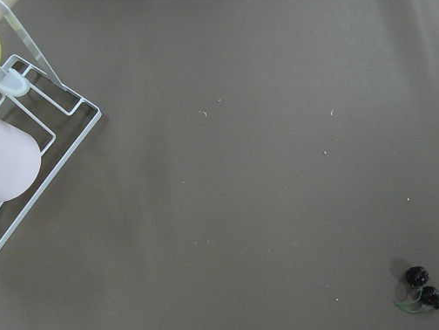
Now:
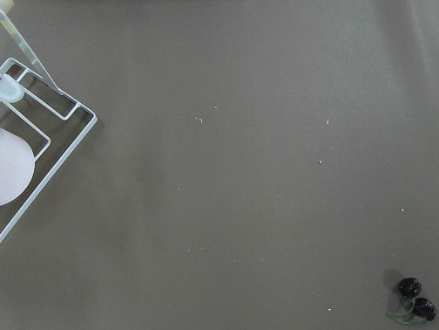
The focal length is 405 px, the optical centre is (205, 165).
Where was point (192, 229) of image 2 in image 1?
[199, 221]
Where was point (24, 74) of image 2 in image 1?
[28, 70]
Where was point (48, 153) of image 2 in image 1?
[54, 147]
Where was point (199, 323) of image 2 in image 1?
[206, 315]
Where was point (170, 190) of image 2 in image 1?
[175, 184]
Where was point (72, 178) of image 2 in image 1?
[78, 173]
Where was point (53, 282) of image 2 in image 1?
[61, 276]
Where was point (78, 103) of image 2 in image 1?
[82, 98]
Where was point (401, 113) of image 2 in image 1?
[404, 102]
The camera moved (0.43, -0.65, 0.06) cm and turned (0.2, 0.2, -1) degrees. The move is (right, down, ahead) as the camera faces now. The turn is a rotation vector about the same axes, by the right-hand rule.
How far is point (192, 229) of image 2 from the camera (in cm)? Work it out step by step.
Same point in image 1: (199, 221)
Lens distortion: small
Corrected for the turn = (199, 221) rotated by (-0.2, -0.2, 1) degrees = (197, 222)
Disparity in y = 222 − 229 = -7 px, too small to triangulate
Depth by eye ≈ 47.8 cm
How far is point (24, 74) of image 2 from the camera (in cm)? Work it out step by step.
Same point in image 1: (28, 70)
Lens distortion: small
Corrected for the turn = (28, 70) rotated by (-0.2, -0.2, 1) degrees = (28, 68)
Disparity in y = 68 − 74 = -6 px, too small to triangulate
Depth by eye ≈ 49.8 cm
